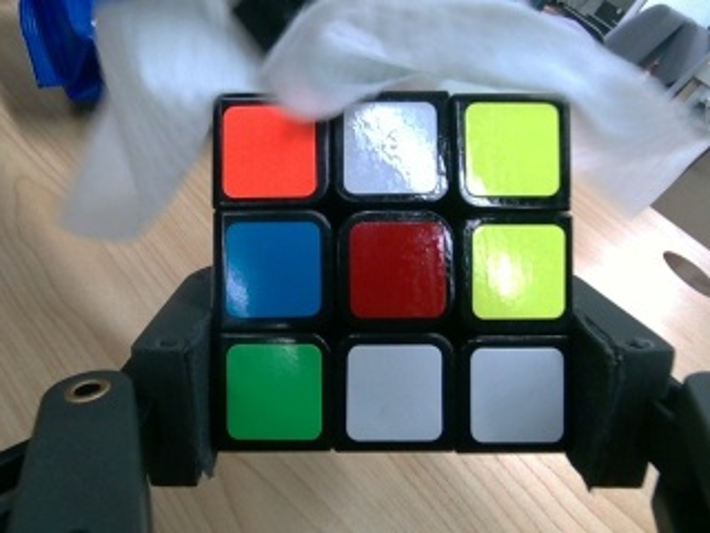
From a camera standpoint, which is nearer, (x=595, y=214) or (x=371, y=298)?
(x=371, y=298)

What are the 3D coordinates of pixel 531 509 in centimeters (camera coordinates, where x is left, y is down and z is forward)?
(-6.2, 8.6, 17.2)

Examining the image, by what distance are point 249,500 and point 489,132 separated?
0.379 ft

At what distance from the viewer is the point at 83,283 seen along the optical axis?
15.8 centimetres

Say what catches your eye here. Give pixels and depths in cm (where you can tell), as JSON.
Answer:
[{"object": "cube", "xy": [391, 272], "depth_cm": 7.8}, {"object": "wipe", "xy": [205, 67]}]

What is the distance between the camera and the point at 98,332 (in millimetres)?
149

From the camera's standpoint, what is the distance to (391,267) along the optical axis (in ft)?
0.256

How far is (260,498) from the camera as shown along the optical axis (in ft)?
0.444

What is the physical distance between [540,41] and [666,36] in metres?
3.845

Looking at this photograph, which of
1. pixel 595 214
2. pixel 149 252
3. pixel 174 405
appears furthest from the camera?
pixel 595 214

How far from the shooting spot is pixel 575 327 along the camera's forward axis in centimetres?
8.0

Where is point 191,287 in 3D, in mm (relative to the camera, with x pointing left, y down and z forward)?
(31, 4, 89)

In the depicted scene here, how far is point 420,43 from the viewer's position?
0.080 m

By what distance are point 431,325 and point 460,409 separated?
0.048ft

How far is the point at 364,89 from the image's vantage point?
0.254 feet

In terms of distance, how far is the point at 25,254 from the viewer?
0.157 m

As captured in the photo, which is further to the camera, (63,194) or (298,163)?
(63,194)

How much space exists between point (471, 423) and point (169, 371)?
1.89 inches
